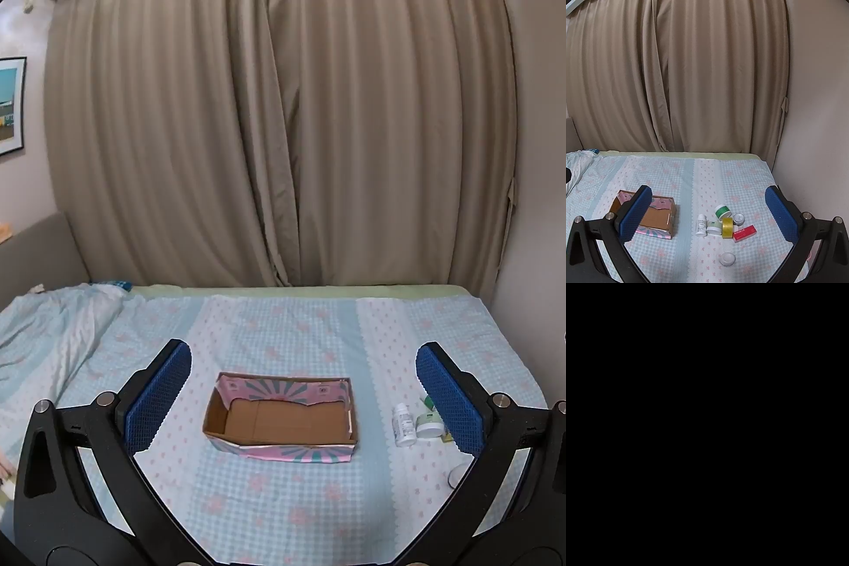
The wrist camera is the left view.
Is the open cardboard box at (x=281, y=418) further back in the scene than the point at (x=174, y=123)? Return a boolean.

False

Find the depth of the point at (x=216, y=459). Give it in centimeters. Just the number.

50.4

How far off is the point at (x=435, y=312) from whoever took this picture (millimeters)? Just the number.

853

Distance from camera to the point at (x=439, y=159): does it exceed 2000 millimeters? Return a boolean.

False

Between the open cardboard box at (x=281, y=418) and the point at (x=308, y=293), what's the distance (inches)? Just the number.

20.9

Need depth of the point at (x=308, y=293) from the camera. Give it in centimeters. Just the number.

103.1

